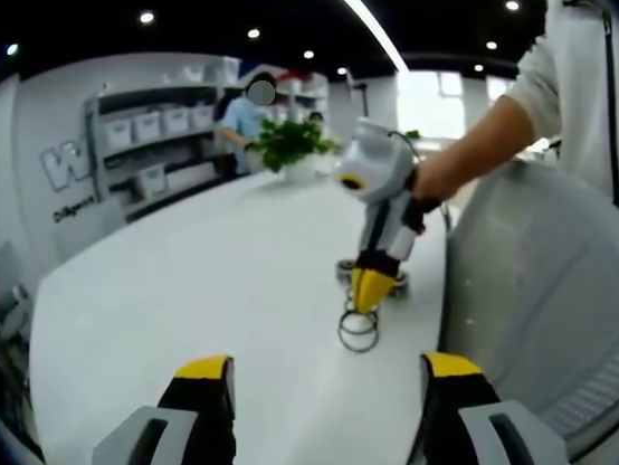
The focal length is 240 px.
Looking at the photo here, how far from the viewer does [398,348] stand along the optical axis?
0.207 metres

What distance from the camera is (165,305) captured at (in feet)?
1.015

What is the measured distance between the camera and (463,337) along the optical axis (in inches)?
8.43

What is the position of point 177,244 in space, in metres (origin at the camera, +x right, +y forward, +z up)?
(-0.342, 0.546, -0.025)

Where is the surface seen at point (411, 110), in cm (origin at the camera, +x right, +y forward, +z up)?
(215.6, 432.9, 269.3)

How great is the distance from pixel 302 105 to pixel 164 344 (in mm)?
4440

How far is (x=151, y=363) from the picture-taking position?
0.668ft

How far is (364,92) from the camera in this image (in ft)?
6.824

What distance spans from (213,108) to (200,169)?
0.710 m

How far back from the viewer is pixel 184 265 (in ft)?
1.412

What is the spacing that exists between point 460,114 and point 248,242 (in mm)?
5305

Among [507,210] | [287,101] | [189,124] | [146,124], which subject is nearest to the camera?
[507,210]

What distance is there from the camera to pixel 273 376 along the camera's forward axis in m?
0.195

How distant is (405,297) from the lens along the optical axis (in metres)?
0.279

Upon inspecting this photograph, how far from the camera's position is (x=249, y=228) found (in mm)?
573

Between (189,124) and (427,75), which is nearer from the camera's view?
(189,124)

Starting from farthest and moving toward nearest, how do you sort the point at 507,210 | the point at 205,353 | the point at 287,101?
the point at 287,101 > the point at 507,210 > the point at 205,353

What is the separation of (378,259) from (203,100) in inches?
121.81

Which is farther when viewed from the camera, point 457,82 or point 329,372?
point 457,82

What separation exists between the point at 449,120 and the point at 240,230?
518.7 cm

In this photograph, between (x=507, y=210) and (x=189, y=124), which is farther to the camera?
(x=189, y=124)

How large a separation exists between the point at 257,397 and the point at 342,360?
0.089 meters

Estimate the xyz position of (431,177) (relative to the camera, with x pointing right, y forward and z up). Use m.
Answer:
(0.137, 0.238, 0.064)
